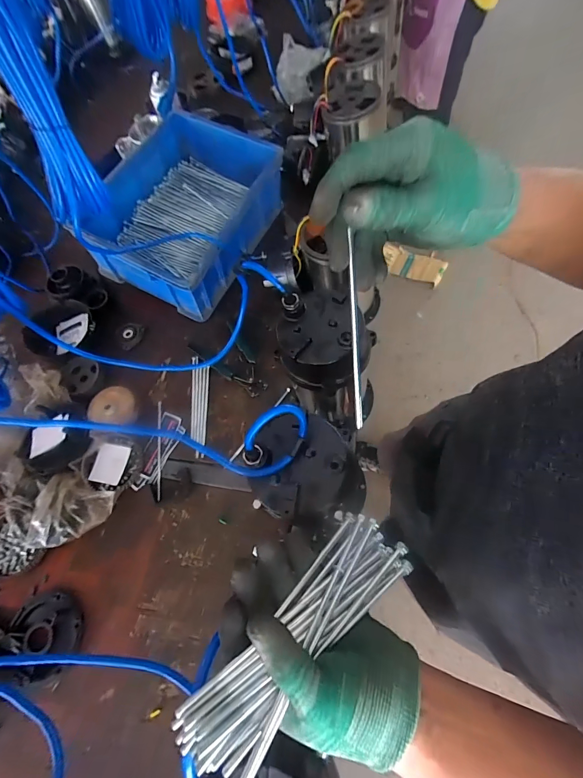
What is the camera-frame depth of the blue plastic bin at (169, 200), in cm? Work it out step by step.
Edges: (227, 127), (145, 292)
Physical size parallel to the image plane ≈ 41.5 cm
Apparent size = sqrt((227 - 145)^2 + (292 - 127)^2) = 184 px
Focal length ≈ 350 px
Depth = focal length * physical size / apparent size = 350 * 41.5 / 184 = 78.9 cm
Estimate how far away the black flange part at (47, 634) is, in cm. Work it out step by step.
Edges: (43, 591), (43, 680)
Physical size parallel to the image plane ≈ 13.9 cm
Apparent size = 680 - 591 = 89 px
Depth = focal length * physical size / apparent size = 350 * 13.9 / 89 = 54.7 cm
